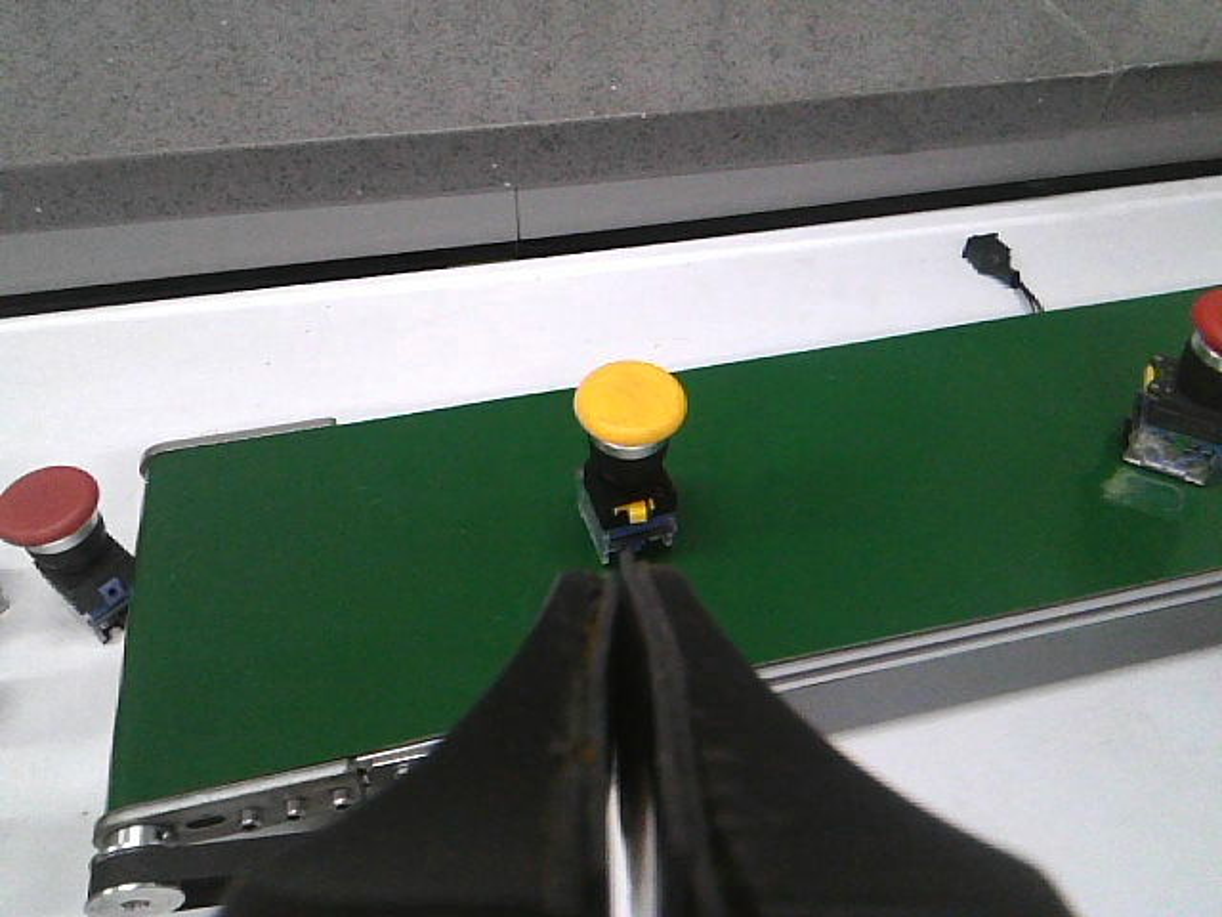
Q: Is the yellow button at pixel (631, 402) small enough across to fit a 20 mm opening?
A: No.
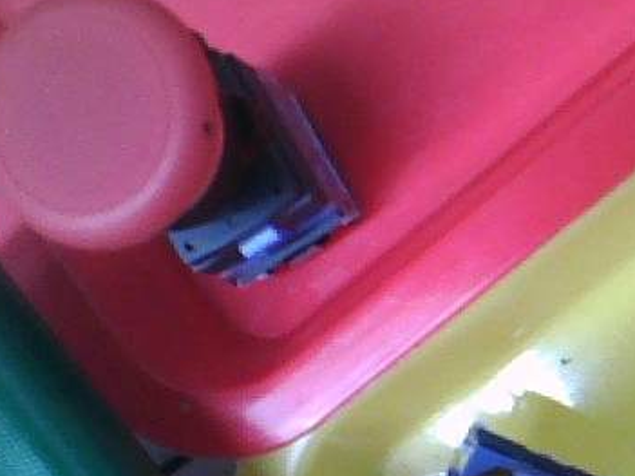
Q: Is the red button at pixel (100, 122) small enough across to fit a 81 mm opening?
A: Yes.
